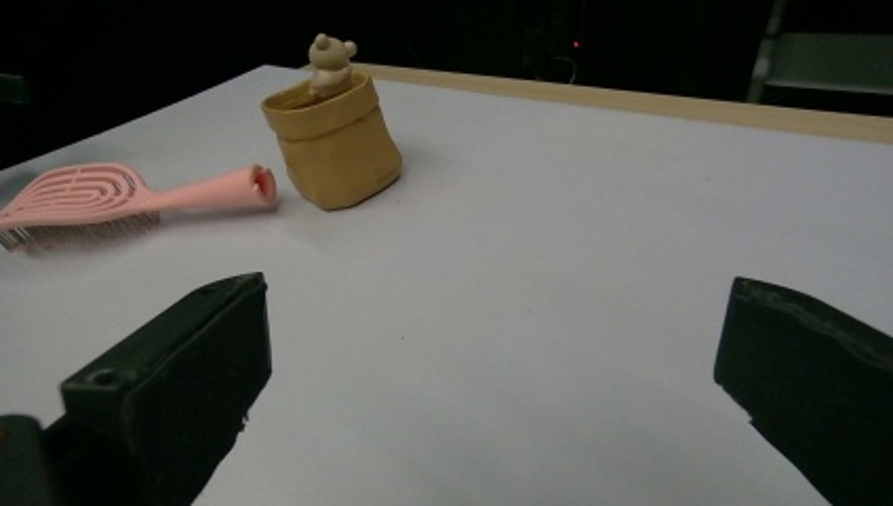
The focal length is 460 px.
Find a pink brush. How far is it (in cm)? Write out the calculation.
Location: (85, 203)
Edges: (131, 169), (140, 232)
Apparent size = √((140 - 131)² + (232 - 169)²) = 64 px
Physical size ≈ 5.0 cm
Depth = focal length · physical size / apparent size = 460 · 5.0 / 64 = 35.9 cm
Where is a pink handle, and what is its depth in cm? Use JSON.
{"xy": [243, 188], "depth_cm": 32.7}
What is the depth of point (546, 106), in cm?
42.1
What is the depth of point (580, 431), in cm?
17.7
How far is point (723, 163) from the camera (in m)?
0.31
